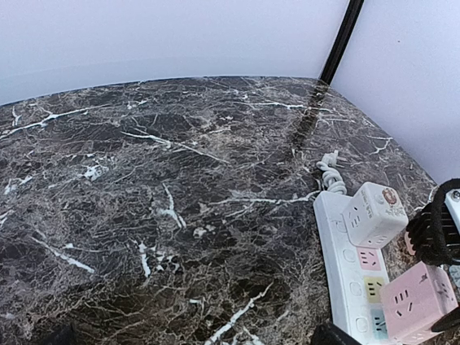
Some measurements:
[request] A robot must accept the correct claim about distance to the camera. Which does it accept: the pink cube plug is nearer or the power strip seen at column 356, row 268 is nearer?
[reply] The pink cube plug is nearer.
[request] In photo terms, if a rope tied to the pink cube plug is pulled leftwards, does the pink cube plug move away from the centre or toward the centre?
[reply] Toward the centre.
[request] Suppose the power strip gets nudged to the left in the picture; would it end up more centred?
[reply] Yes.
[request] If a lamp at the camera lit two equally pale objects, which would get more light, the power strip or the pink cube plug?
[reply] The pink cube plug.
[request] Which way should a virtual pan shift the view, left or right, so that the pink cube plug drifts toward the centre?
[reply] Right.
